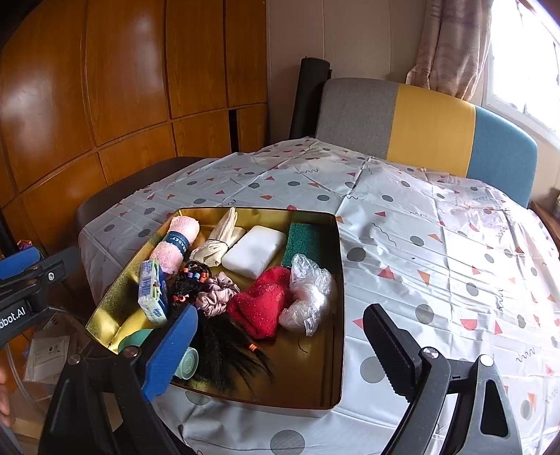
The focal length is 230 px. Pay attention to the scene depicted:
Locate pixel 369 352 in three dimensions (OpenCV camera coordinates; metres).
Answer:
(0.100, 0.136, 0.205)

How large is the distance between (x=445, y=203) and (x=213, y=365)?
0.683 metres

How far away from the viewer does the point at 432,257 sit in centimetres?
33.3

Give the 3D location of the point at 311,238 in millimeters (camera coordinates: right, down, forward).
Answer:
(45, 16, 321)

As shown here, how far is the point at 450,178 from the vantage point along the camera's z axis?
2.207 ft

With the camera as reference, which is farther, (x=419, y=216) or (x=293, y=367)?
(x=419, y=216)

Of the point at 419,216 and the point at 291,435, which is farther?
the point at 419,216

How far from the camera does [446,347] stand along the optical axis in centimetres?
19.5

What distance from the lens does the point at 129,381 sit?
48 mm

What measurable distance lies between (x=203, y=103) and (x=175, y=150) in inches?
11.64

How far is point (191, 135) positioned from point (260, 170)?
62.6 centimetres

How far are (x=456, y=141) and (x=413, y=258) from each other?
2.462 ft

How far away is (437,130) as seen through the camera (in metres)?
0.713

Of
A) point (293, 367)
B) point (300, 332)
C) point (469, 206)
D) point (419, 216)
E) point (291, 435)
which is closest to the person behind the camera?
point (291, 435)

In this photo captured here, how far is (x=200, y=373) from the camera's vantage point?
184 millimetres

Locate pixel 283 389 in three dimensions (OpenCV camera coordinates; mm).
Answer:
(4, 157, 176)

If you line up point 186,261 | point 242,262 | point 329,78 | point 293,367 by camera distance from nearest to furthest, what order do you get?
1. point 293,367
2. point 242,262
3. point 186,261
4. point 329,78

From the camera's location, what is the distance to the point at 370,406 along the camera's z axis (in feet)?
0.504

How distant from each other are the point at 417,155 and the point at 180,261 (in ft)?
3.167

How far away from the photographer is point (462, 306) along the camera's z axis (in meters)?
0.243

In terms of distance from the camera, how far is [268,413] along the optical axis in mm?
155

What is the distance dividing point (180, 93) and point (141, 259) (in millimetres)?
948

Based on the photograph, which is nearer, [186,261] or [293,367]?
[293,367]
